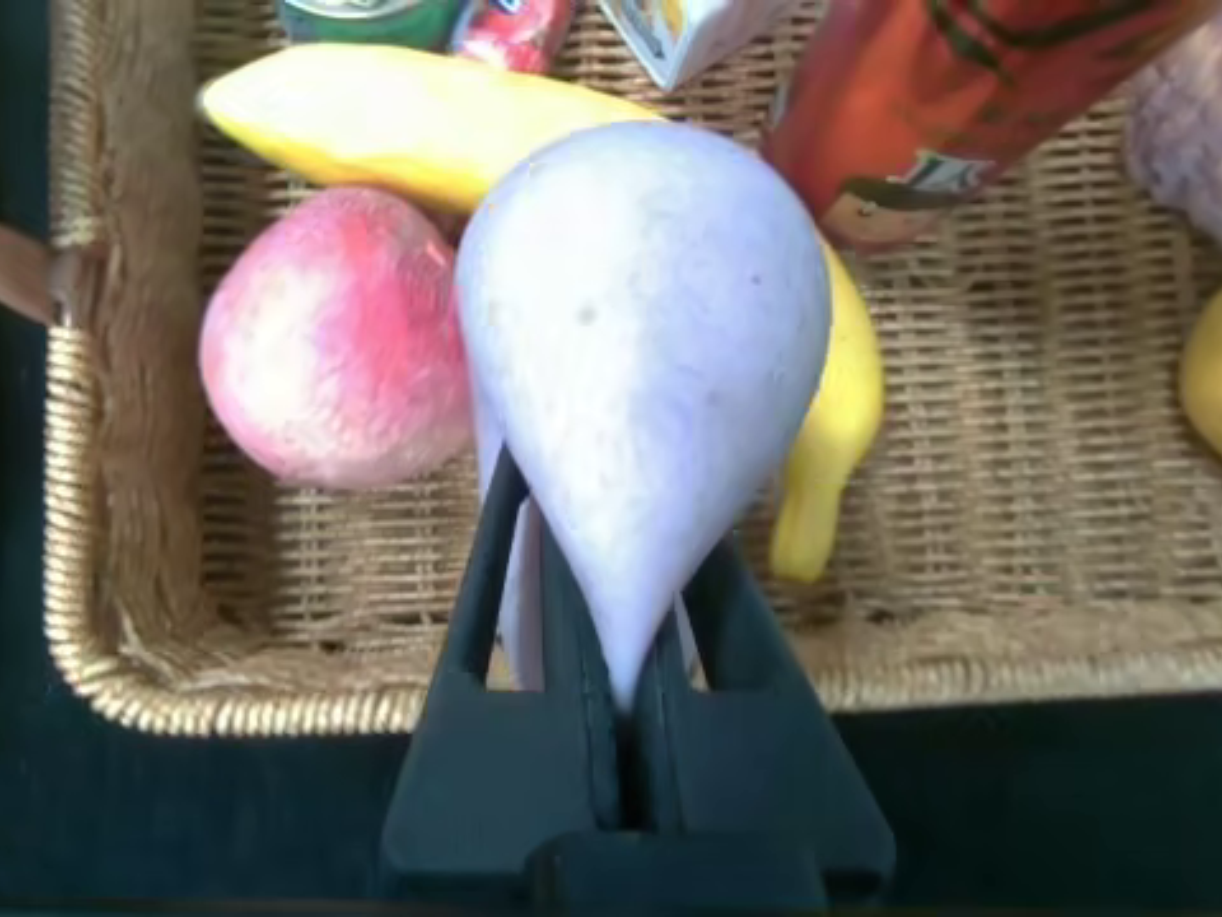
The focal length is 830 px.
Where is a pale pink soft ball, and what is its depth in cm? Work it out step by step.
Position in the image: (334, 365)
Edges: (313, 199), (348, 487)
Size in pixels = sqrt((348 - 313)**2 + (487 - 199)**2) = 290 px
True size ~ 6.4 cm
Depth = focal length * true size / size in pixels = 830 * 6.4 / 290 = 18.3 cm
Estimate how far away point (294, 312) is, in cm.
17.1
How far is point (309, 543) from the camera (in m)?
0.23
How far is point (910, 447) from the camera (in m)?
0.24
